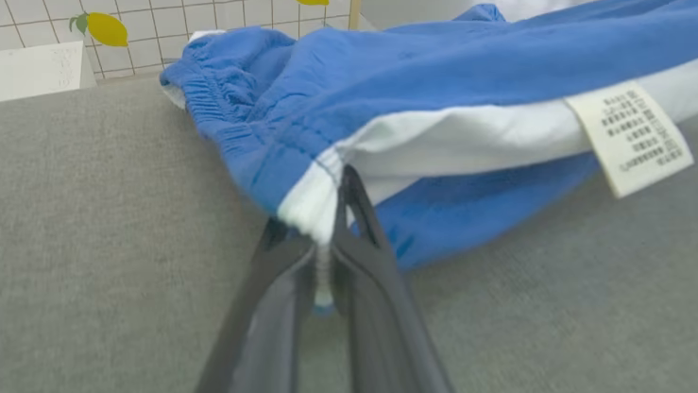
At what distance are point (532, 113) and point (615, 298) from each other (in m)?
0.095

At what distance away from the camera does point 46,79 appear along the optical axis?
603 millimetres

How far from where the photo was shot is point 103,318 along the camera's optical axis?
0.155 meters

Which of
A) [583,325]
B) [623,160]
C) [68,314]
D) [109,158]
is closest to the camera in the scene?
[623,160]

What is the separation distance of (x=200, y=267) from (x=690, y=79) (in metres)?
0.173

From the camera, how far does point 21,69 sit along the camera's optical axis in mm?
616

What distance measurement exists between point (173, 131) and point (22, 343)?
11.9 centimetres

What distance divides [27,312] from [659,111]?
8.17 inches

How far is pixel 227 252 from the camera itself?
179 mm

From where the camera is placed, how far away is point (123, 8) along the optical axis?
26.29 inches

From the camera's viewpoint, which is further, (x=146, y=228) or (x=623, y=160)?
(x=146, y=228)

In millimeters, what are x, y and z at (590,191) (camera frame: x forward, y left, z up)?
(224, -109, 3)

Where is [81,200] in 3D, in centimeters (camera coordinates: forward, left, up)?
(19.1, 11.6, -0.2)

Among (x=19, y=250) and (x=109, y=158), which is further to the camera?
(x=109, y=158)

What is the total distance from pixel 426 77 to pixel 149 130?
6.37 inches

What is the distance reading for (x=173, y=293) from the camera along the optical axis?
165mm

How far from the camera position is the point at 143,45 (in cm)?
72.4

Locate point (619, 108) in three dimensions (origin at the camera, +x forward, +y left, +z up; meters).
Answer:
(0.132, -0.074, 0.024)

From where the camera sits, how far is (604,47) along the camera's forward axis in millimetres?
139

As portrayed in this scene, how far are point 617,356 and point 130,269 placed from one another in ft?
0.565

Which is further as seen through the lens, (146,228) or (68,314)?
(146,228)

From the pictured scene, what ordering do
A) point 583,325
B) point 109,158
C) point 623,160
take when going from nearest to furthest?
point 623,160, point 583,325, point 109,158

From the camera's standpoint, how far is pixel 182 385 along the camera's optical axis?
0.144m
